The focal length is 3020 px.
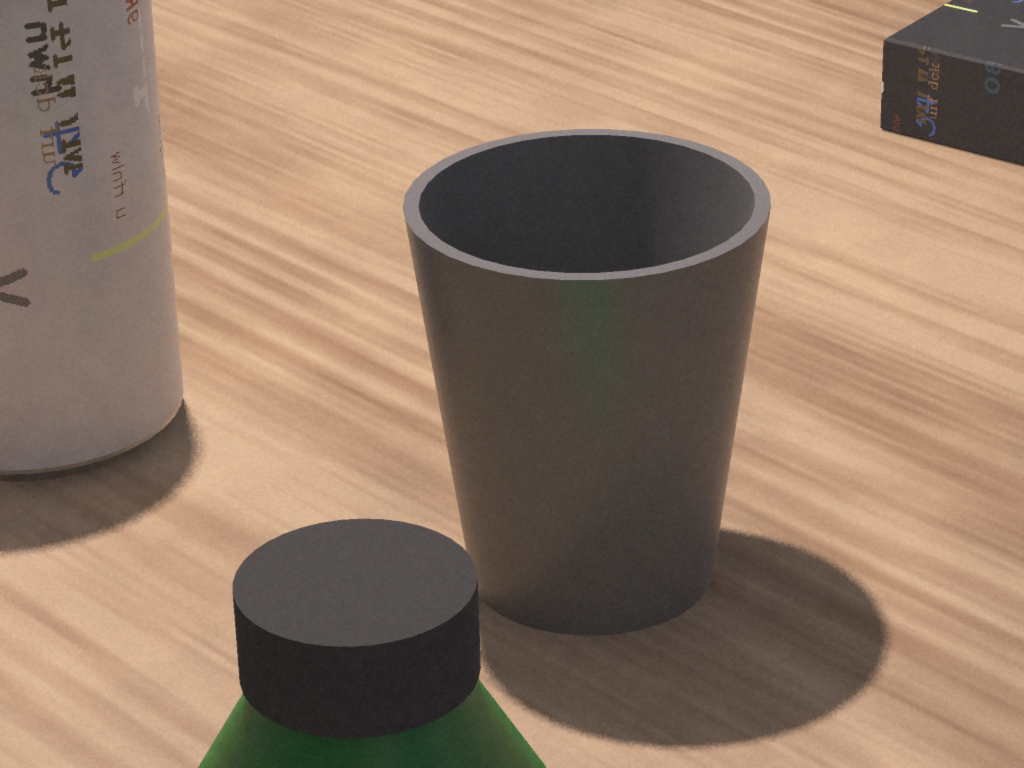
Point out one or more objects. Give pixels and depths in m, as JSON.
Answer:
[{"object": "cup", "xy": [589, 363], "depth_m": 0.557}]

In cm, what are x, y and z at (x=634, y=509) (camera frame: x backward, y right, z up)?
(-57.8, 2.3, -2.4)

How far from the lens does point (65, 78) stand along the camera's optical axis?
61.3cm

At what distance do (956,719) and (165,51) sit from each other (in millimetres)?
397

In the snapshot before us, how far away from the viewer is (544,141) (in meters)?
0.606

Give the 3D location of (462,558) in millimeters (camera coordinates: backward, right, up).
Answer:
(-374, -6, -22)

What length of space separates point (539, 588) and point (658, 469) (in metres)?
0.036

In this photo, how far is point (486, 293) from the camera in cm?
55.5

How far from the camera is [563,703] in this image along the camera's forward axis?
1.882ft

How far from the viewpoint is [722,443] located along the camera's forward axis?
586 millimetres

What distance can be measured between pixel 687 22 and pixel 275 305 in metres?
0.214

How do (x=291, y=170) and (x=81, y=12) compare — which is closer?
(x=81, y=12)

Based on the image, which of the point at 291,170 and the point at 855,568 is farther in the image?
the point at 291,170

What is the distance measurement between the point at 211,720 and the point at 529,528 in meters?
0.071

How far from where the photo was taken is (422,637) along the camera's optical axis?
0.359 meters

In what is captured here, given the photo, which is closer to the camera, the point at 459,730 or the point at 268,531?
the point at 459,730

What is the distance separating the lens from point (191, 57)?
2.870 feet

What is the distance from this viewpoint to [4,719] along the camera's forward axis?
22.57 inches
